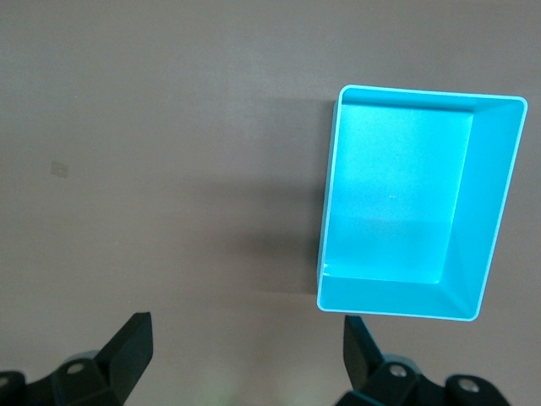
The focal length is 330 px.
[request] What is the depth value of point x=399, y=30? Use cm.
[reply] 49.2
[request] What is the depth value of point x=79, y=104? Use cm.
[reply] 52.7
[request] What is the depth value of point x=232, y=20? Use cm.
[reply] 49.5
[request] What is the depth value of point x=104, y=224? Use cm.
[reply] 57.0
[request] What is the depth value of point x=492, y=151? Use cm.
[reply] 47.8
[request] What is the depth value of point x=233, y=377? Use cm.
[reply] 63.2
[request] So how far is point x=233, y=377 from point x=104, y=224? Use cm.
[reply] 37.8
